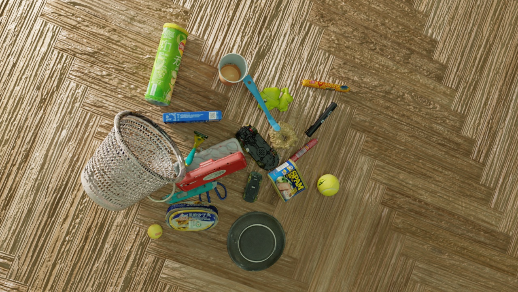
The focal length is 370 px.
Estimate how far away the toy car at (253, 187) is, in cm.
109.0
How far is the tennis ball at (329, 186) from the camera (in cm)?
111.5
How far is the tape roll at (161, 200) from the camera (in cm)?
105.0
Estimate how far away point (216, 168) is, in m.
0.993
